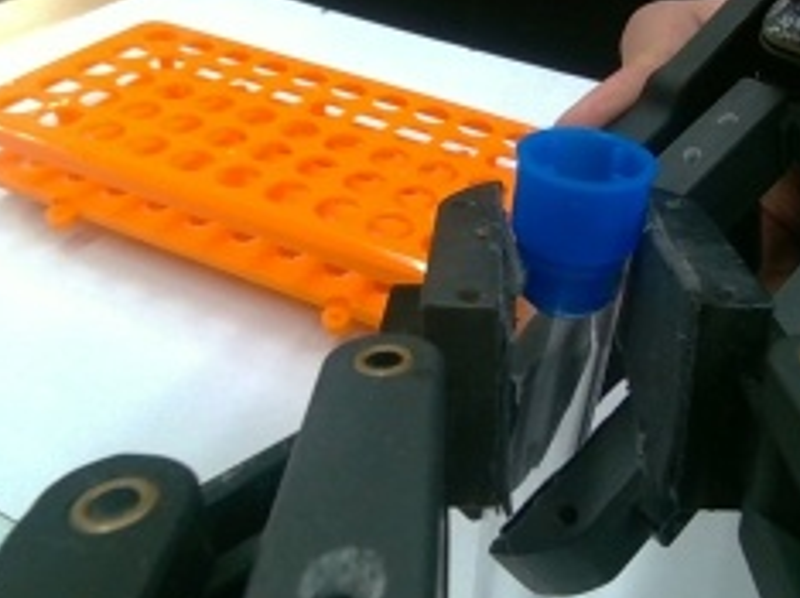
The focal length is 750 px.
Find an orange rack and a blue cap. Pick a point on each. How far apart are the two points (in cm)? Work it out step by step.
Orange rack: pixel (264, 162), depth ≈ 30.5 cm
Blue cap: pixel (558, 227), depth ≈ 9.1 cm
Gap in the image plane ≈ 10.4 cm
Depth gap = 30.5 − 9.1 = 21.4 cm
Total distance = √(gap in the image plane² + depth gap²) = √(10.4² + 21.4²) = 23.8 cm
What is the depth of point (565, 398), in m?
0.100
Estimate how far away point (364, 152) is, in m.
0.320
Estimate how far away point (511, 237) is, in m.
0.095
